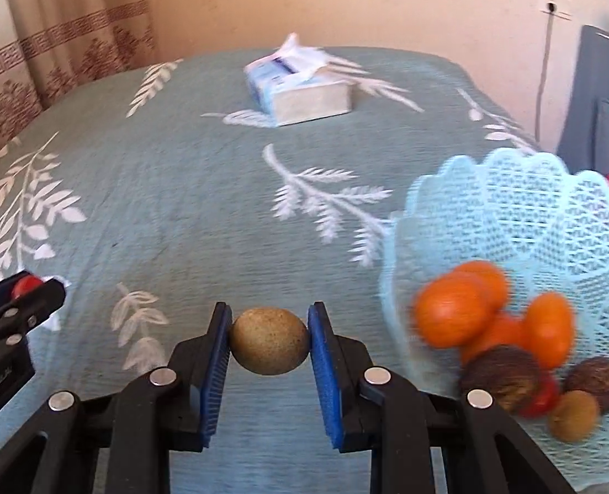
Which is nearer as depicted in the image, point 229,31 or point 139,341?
point 139,341

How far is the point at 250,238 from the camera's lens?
0.245 meters

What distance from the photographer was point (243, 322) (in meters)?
0.112

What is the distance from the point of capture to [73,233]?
0.255 meters

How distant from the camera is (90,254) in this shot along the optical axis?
23.8 cm

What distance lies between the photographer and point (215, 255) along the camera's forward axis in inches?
9.25

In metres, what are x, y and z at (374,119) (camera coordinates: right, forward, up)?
(0.080, 0.357, 0.141)

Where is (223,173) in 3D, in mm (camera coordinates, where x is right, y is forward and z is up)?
(-75, 304, 68)

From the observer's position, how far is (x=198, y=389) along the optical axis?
0.241 feet

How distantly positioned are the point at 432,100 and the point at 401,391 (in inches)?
16.56

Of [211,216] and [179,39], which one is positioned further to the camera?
[179,39]

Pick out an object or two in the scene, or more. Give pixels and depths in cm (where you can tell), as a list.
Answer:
- pale blue lace-pattern basket [602, 220]
- tan speckled fruit [269, 340]: 10.8 cm

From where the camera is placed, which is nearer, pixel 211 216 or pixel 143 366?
pixel 143 366

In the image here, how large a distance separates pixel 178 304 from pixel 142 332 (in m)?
0.031

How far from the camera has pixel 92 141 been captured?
37.0 cm

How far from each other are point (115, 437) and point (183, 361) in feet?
0.112

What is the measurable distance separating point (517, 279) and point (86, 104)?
2.097 ft

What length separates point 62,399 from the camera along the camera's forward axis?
0.194 ft
